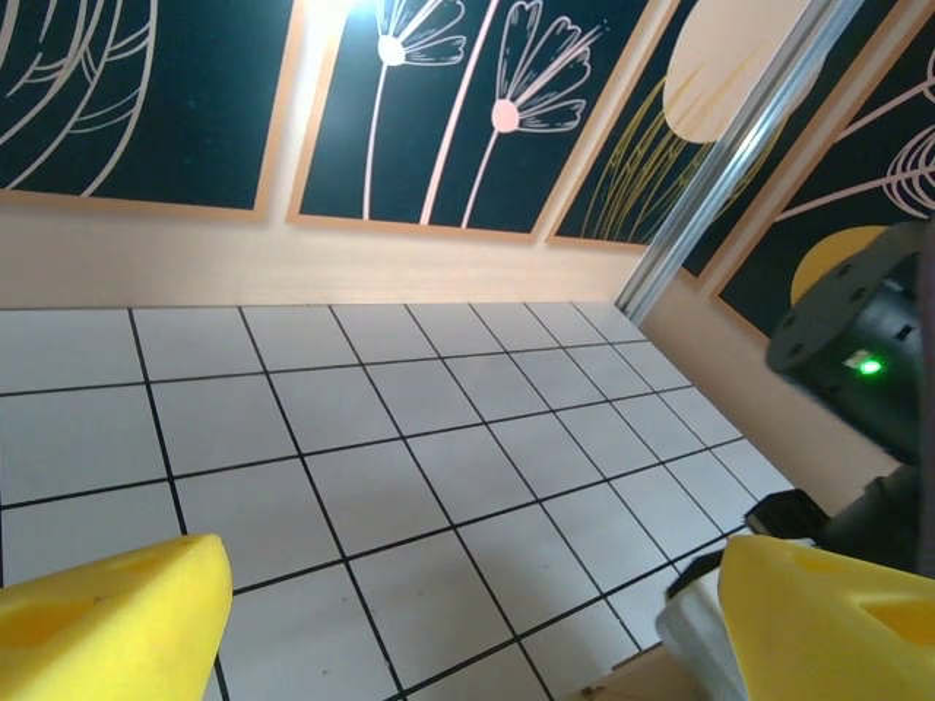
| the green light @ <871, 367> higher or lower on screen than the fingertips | higher |
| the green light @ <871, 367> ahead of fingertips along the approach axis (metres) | 0.100 |
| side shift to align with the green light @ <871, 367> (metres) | 0.132 to the right |
